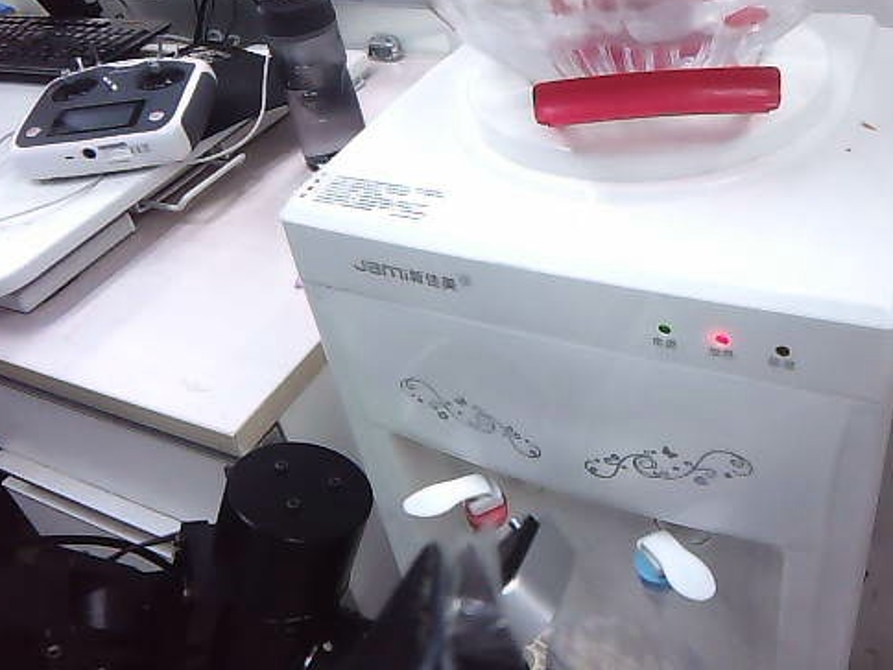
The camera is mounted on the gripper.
[INFO] the slim white lever at pixel column 681, row 567 along-axis offset from the fingertips: 21 cm
[INFO] the slim white lever at pixel column 681, row 567 lateral side vs the fingertips: right
[INFO] the slim white lever at pixel column 681, row 567 vertical alignment error from the gripper axis, hand camera: down: 28 cm
